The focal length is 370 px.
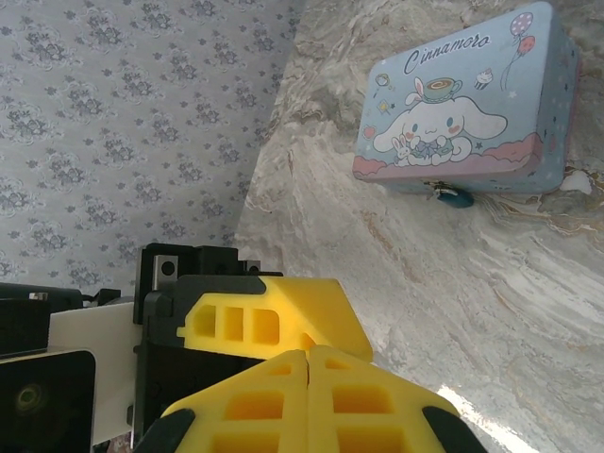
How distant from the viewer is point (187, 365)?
0.491 feet

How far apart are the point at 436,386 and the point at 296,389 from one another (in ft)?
1.081

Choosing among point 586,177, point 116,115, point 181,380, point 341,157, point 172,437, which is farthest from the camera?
point 116,115

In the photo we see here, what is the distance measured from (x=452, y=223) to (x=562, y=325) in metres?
0.128

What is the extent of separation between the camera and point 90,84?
0.567 metres

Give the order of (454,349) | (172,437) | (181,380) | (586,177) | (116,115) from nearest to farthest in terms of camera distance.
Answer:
(172,437), (181,380), (586,177), (454,349), (116,115)

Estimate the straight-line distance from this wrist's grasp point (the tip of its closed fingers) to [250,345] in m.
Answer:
0.035

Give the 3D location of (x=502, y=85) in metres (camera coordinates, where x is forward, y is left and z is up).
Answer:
(0.275, -0.150, 0.106)

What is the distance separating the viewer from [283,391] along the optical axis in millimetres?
70

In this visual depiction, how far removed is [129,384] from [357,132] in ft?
1.380

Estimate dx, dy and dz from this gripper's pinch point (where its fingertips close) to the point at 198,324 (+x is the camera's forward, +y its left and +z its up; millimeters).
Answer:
(45, 41, -1)

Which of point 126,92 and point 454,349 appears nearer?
point 454,349

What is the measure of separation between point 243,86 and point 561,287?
62.1 cm

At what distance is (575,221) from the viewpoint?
11.29 inches

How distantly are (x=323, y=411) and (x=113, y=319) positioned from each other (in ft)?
0.426

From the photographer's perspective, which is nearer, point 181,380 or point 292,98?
point 181,380

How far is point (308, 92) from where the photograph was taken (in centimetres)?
61.2

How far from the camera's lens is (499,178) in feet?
0.932

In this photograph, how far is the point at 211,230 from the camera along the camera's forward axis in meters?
0.744

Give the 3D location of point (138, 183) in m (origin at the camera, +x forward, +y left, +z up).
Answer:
(0.643, 0.290, 0.074)

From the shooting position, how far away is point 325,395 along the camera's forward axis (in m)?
0.068

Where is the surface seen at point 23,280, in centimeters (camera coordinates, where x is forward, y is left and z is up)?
(57.4, 44.2, -8.6)

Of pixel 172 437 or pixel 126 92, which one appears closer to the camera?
pixel 172 437

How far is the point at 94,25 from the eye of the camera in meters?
0.554

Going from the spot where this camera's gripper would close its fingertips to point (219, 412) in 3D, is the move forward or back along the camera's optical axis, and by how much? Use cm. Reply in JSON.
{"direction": "back", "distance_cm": 2.9}

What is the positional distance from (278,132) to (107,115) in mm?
282

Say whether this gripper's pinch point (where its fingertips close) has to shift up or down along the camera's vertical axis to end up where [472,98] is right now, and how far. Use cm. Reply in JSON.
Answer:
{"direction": "up", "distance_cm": 13.8}
